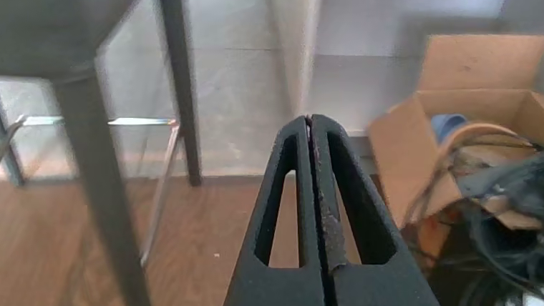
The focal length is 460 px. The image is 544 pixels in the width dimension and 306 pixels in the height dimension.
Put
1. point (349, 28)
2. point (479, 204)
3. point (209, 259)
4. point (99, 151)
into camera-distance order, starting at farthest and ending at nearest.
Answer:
point (349, 28)
point (209, 259)
point (479, 204)
point (99, 151)

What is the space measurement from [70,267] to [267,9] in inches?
47.08

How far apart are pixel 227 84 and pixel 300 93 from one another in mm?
452

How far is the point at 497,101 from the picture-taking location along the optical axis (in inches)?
37.98

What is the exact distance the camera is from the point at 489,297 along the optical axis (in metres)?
0.551

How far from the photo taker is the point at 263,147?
1.135 m

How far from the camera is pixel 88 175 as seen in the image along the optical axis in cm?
44.4

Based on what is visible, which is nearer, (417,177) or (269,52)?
(417,177)

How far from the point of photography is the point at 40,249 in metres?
0.890

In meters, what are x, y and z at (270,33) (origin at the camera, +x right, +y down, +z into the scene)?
(-0.002, -0.411, 1.574)

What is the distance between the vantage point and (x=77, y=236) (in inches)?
36.13

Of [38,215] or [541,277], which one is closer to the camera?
[541,277]

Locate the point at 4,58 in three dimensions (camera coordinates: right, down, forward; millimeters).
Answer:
(-215, -77, 368)

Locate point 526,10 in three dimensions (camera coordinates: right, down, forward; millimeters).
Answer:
(611, -343, 1084)

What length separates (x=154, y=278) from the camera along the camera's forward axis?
33.71 inches

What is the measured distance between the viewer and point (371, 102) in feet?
3.602

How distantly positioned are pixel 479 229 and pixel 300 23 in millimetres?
547

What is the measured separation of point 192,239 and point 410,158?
449 mm

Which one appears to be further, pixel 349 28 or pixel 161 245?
pixel 349 28

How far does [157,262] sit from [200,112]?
479 millimetres

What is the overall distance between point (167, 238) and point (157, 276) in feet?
0.282

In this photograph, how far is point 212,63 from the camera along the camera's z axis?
4.674ft

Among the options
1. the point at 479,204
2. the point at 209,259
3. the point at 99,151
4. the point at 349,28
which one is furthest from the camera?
the point at 349,28
